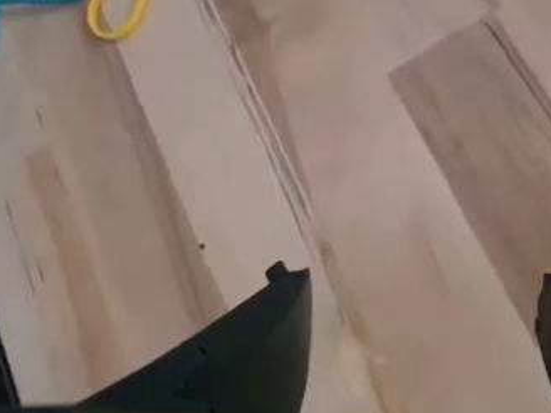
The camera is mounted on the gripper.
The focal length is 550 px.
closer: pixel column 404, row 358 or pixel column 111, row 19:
Pixel column 404, row 358.
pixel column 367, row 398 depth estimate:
0.175 meters.
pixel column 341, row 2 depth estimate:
0.191 meters.
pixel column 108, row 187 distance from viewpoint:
0.226 meters.
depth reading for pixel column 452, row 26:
0.173 meters.
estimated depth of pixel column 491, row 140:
0.164 meters.
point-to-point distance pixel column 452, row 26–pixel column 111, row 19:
0.138 meters.
